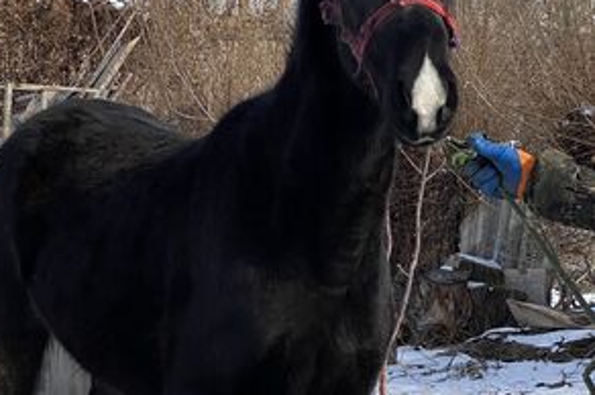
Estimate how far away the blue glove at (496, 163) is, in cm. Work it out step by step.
Edge pixels: (465, 160), (530, 178)
Actual size ≈ 19.5 cm
Apparent size = √((530 - 465)² + (178 - 160)²) = 67 px
Focal length ≈ 1260 px
Distance from the camera = focal length × actual size / apparent size = 1260 × 19.5 / 67 = 366.7 cm
